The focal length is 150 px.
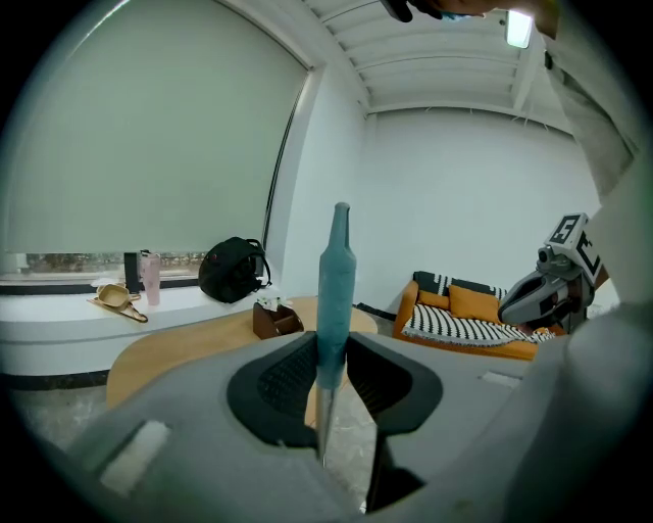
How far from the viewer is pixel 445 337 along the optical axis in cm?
82.4

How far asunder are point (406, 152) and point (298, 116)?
1.28 metres

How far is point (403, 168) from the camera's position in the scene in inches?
61.01

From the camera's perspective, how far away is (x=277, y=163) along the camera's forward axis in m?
1.11

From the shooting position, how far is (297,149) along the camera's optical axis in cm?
103.1

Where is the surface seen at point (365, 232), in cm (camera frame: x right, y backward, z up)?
(45.2, -182.1, 32.0)

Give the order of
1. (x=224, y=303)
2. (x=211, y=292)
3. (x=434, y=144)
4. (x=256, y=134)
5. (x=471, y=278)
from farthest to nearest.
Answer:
(x=434, y=144)
(x=471, y=278)
(x=256, y=134)
(x=224, y=303)
(x=211, y=292)

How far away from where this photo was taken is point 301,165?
1.03 meters

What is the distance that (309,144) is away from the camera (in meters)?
1.04

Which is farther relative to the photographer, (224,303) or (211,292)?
(224,303)

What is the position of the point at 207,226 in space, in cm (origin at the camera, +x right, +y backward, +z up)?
(-75.4, -81.1, 20.4)

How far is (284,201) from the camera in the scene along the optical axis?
1.10 meters

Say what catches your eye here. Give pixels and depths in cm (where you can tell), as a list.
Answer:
- large pale roller blind (152,132)
- small white ceiling lamp (518,28)
- teal broom handle (335,277): 9.9 cm

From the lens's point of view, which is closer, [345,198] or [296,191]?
[296,191]

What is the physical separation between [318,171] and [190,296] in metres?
1.29

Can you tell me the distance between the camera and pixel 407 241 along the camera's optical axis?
1.58 meters

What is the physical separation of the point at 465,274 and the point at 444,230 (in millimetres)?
504

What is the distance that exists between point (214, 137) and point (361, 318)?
4.467 feet
